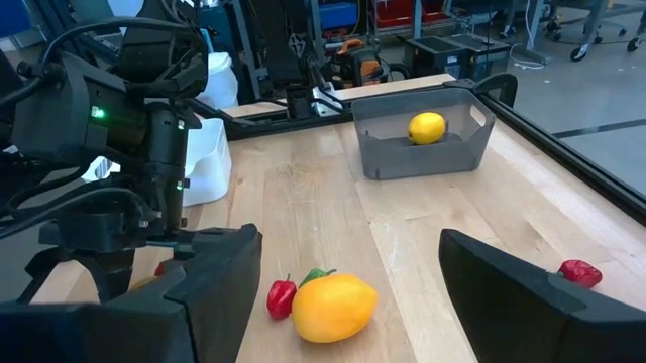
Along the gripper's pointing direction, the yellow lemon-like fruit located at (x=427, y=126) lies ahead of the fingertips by 0.421 metres.
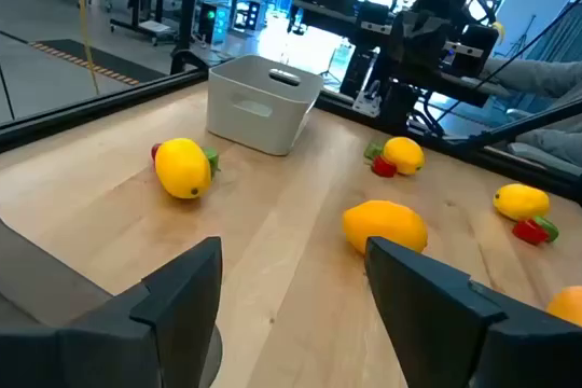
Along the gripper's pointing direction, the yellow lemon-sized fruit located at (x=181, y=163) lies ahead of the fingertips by 0.216 metres.
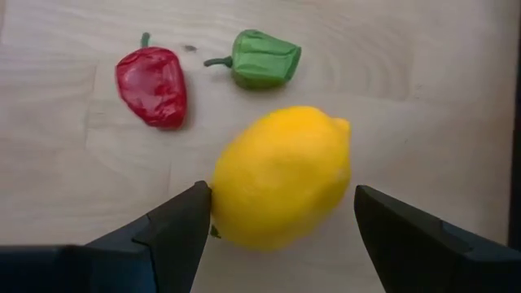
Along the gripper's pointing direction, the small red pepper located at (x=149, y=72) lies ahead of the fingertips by 0.025 metres.
